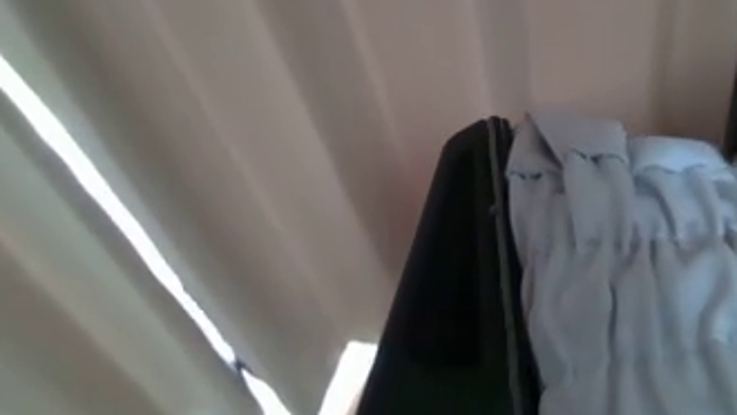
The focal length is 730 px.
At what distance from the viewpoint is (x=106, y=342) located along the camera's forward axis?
0.920 meters

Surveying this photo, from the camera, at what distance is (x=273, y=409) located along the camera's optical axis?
3.503 ft

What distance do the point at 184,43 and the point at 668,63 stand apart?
1.854ft

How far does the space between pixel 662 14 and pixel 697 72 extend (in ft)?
0.430

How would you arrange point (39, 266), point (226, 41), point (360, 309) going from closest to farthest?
1. point (226, 41)
2. point (39, 266)
3. point (360, 309)

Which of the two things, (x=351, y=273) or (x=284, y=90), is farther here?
(x=351, y=273)

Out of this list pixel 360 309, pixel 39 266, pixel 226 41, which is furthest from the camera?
pixel 360 309

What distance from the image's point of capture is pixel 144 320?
86.2 centimetres

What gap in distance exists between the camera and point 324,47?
69.9 cm

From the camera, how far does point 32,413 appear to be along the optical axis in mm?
904

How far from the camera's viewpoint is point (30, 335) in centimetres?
85.7

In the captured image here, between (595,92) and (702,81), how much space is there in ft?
0.538

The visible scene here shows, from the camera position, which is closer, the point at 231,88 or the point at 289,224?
the point at 231,88

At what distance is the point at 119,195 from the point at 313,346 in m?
0.408

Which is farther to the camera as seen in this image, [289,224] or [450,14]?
[289,224]

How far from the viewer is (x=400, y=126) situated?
2.671ft

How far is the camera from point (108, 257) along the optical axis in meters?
0.772

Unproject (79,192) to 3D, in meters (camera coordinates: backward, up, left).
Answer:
(-0.712, 0.016, 0.265)

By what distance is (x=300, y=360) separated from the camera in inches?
40.05

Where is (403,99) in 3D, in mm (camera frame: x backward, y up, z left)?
(-783, 118, -36)

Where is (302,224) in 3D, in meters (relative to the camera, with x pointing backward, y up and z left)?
(-0.848, -0.016, 0.074)

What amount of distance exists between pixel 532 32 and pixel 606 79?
0.446 feet

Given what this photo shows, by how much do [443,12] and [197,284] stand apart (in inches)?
15.56
